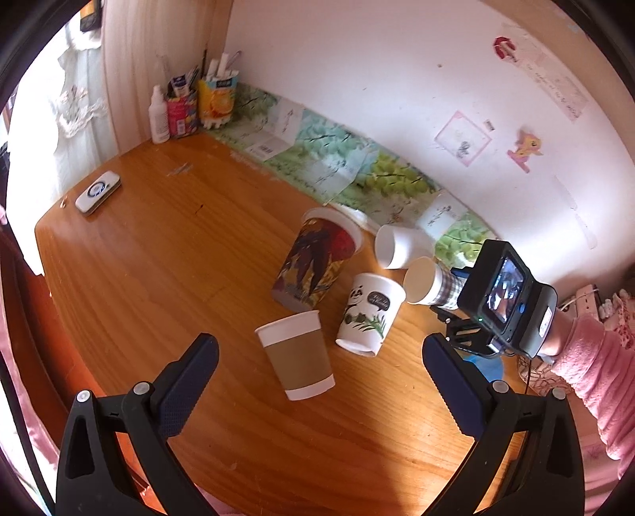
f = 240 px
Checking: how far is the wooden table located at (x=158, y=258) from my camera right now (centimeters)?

~28.5 centimetres.

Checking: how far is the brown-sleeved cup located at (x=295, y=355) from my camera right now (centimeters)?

~22.0 centimetres.

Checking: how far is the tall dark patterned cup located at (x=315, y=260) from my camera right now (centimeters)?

~27.1 centimetres.

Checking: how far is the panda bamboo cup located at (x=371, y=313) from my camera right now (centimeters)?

~26.5 centimetres.

